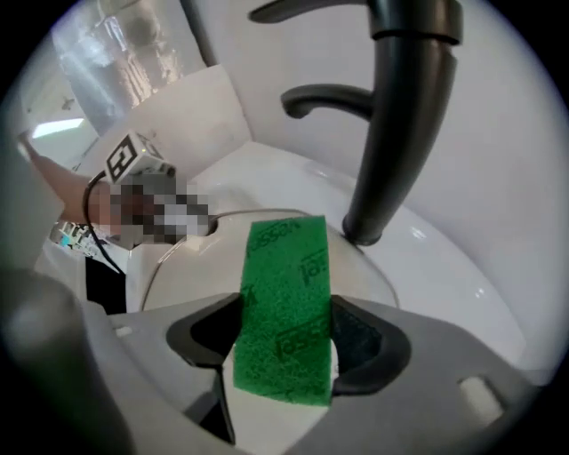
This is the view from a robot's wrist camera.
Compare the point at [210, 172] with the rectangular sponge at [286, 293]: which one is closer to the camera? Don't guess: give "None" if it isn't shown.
the rectangular sponge at [286, 293]
